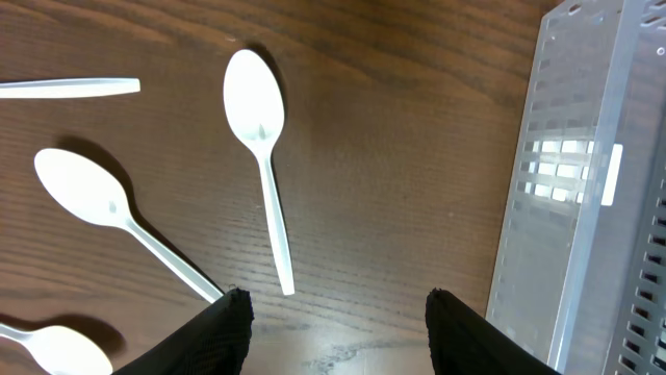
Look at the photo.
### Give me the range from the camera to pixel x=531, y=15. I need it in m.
0.231 metres

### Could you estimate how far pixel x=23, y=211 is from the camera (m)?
0.230 metres

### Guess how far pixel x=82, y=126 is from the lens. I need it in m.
0.224 metres

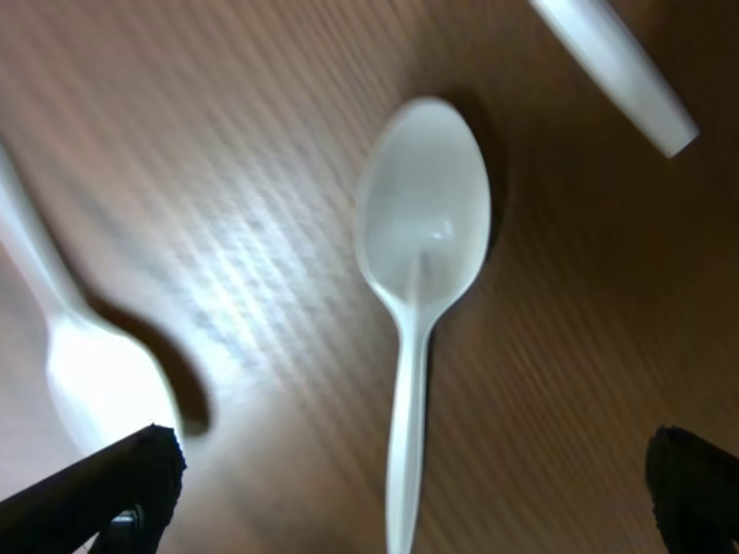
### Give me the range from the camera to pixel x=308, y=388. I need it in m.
0.175 metres

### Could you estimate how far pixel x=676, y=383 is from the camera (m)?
0.158 metres

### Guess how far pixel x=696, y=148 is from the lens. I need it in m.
0.134 metres

